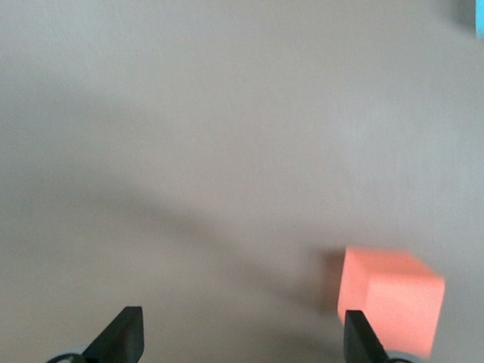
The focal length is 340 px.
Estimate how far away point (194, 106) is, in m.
0.272
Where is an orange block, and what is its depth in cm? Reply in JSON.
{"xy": [389, 285], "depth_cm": 23.5}
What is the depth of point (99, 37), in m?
0.258
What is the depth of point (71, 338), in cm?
29.9
